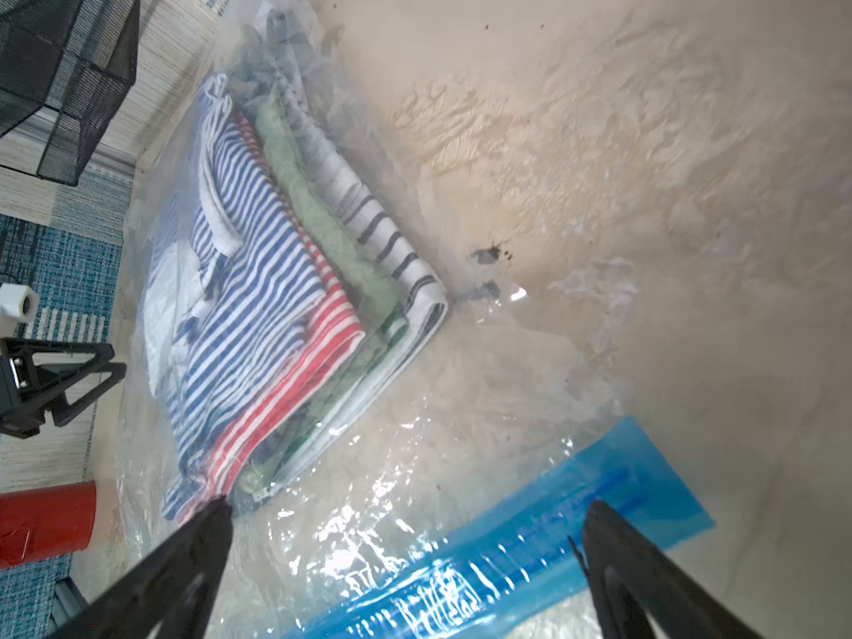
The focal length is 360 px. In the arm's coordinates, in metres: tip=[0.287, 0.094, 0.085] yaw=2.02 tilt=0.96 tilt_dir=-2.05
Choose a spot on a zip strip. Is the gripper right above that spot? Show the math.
Zip strip: at (523, 547)
Going straight down, the gripper lands at: (516, 487)
Offset right in the image: about 0.005 m
Offset up in the image: about -0.017 m
Image right, in the arm's axes = (cos(yaw), sin(yaw)) = (cos(2.02), sin(2.02)) = (-0.434, 0.901)
Image up, in the arm's axes = (-sin(yaw), cos(yaw)) = (-0.901, -0.434)
Move = offset right * image right + offset up * image up = 0.005 * (-0.434, 0.901) + (-0.017) * (-0.901, -0.434) = (0.013, 0.012) m
Goal = tip + move = (0.287, 0.094) + (0.013, 0.012) = (0.300, 0.106) m
Length of the move = sqrt(0.013^2 + 0.012^2) = 0.018 m
Lined up (within 0.02 m)? 0.018 < 0.02, so yes
